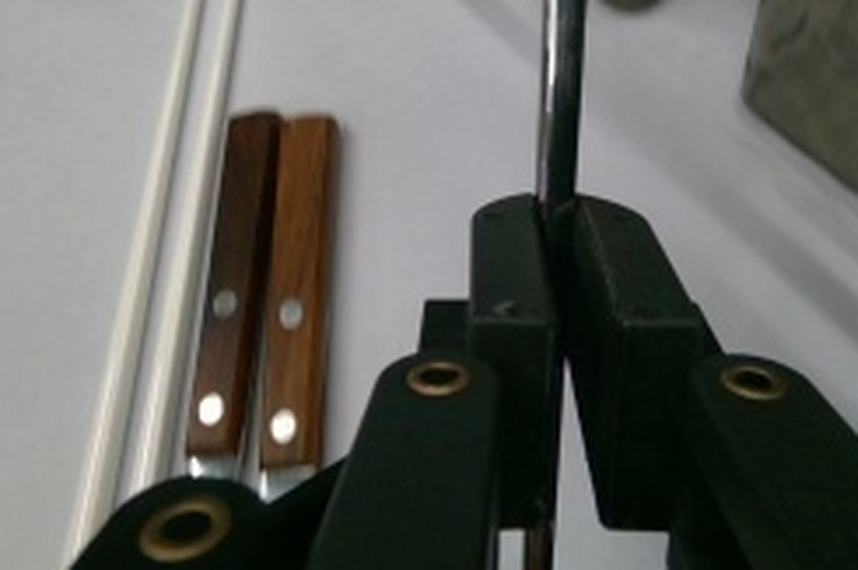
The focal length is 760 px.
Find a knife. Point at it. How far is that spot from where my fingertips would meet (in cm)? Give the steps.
Where the fingertips would meet: pixel (536, 244), depth ≈ 11.2 cm
Knife: pixel (292, 389), depth ≈ 17.6 cm
Ahead = object depth - fingertip depth = 17.6 - 11.2 = 6.4 cm
Right of the fingertips ≈ -5.1 cm
Down from the fingertips ≈ 3.8 cm
Distance = sqrt(ahead^2 + right^2 + down^2) = sqrt(6.4^2 + (-5.1)^2 + 3.8^2) = 9.0 cm
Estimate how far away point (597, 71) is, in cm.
21.9
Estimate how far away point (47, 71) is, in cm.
25.6
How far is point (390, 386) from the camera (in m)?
0.067
